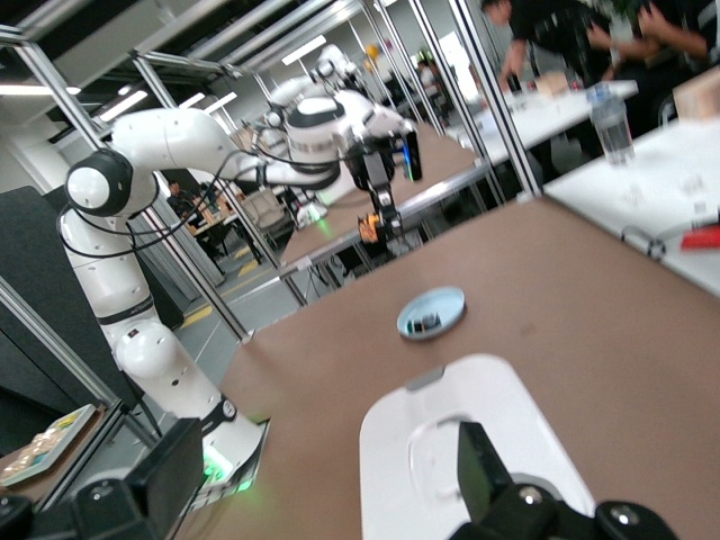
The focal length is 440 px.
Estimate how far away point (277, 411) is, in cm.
109.8
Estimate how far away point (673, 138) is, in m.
1.285
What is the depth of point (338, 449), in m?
0.862
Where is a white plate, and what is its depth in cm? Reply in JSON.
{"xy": [446, 300], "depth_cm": 111.7}
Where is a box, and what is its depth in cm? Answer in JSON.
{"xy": [695, 96], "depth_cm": 128.0}
